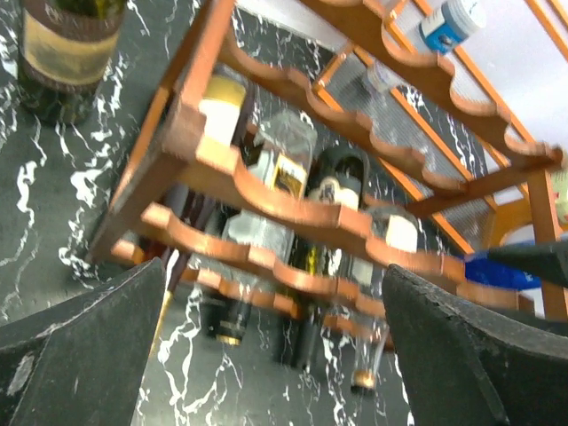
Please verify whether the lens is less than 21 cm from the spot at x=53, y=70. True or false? False
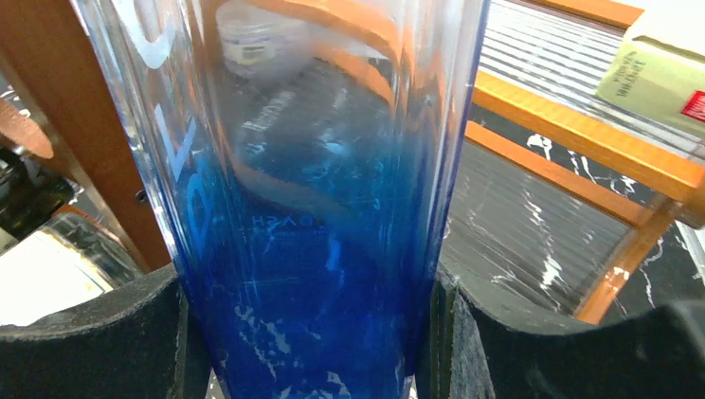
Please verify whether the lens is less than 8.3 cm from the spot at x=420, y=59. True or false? True
